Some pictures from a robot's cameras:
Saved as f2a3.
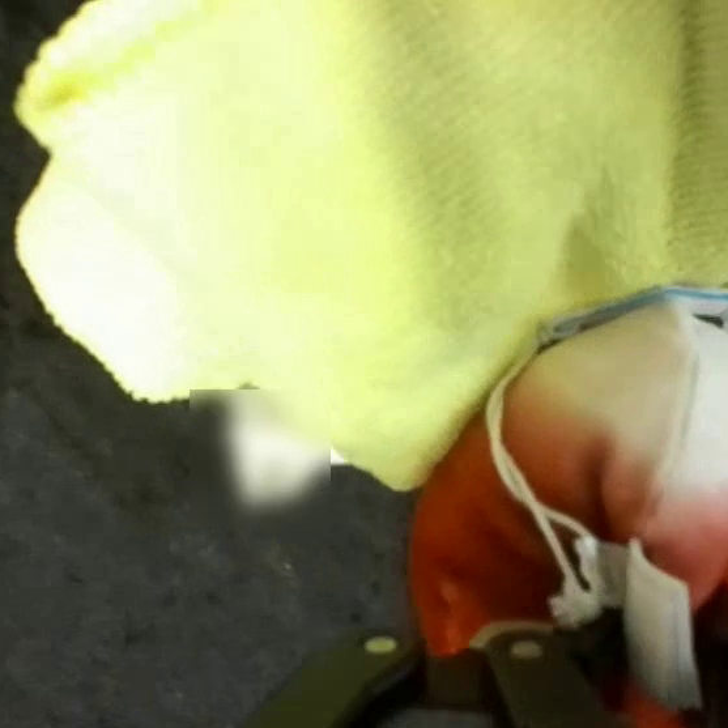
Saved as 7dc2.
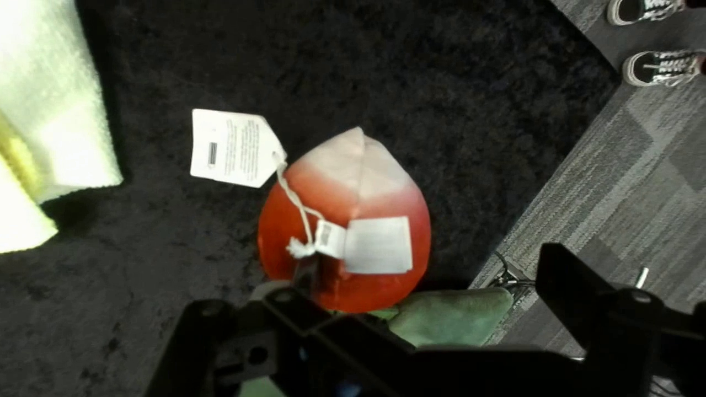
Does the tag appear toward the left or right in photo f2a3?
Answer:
right
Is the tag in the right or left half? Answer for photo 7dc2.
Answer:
left
